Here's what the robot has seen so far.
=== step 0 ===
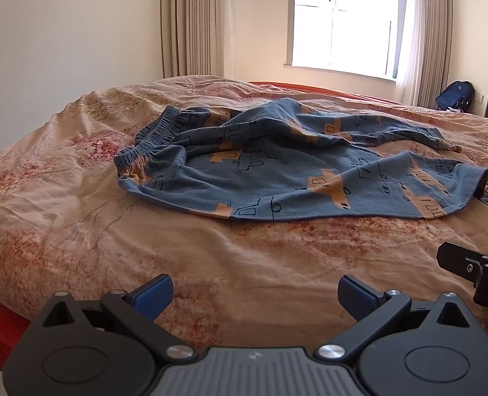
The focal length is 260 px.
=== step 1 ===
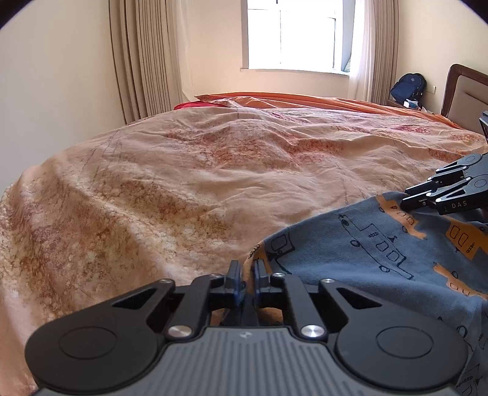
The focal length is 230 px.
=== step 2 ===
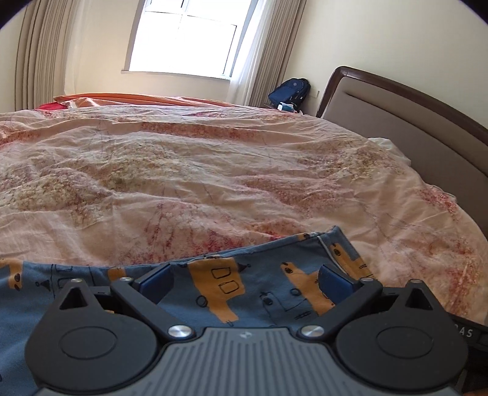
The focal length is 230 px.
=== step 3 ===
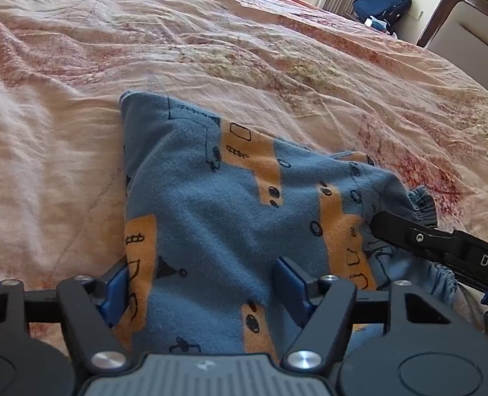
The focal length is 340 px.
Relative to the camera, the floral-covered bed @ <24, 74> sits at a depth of 21.1 cm.
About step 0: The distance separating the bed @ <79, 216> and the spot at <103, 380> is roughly 25.6 cm.
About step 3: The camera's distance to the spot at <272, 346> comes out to 14.0 cm.
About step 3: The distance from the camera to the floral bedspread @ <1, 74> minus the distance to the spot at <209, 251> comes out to 6.1 cm.
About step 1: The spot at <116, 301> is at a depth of 6.9 cm.
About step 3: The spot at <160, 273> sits 13.5 cm from the camera.
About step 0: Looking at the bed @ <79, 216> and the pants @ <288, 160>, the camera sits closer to the bed.
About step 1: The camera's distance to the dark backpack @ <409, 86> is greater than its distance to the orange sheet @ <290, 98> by 58.6 cm.
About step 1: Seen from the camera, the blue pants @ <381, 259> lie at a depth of 17.6 cm.
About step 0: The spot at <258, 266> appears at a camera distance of 19.4 cm.
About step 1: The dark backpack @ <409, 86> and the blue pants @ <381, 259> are 256.7 cm apart.
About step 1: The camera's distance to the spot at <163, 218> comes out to 20.9 cm.
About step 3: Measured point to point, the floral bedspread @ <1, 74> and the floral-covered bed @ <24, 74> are 2.4 cm apart.
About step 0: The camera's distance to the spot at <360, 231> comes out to 21.5 cm.
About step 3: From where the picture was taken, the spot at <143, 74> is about 25.1 cm away.
